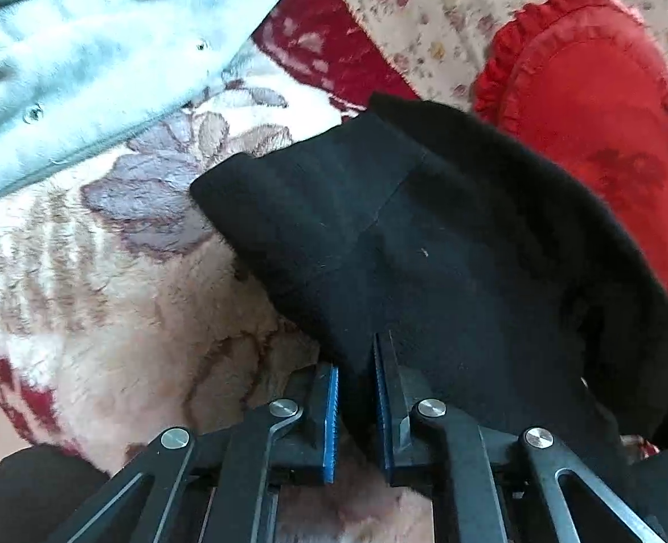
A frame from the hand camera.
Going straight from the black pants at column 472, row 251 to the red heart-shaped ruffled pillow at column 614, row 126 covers 25.8cm.
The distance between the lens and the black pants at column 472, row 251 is 20.6cm.
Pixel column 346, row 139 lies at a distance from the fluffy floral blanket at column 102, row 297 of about 17.7cm.
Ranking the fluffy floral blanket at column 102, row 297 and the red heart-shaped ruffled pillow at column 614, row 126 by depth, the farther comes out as the red heart-shaped ruffled pillow.
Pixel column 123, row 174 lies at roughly 16.4cm from the camera.
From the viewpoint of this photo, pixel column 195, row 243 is 16.6cm away.
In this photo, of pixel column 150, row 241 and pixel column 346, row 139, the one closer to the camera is pixel column 150, row 241.
